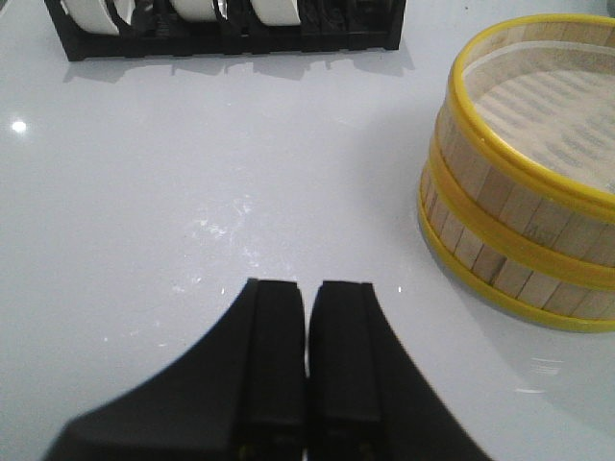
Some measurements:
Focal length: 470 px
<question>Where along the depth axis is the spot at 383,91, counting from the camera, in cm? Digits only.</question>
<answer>53.5</answer>
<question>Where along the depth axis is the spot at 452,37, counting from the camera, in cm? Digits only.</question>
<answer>61.1</answer>
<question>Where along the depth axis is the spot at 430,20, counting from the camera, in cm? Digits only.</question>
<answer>63.8</answer>
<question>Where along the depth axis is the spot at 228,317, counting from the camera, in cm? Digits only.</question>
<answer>9.5</answer>
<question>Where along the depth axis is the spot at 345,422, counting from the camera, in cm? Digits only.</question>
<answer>7.3</answer>
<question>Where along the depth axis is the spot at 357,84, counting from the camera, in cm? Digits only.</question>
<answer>54.3</answer>
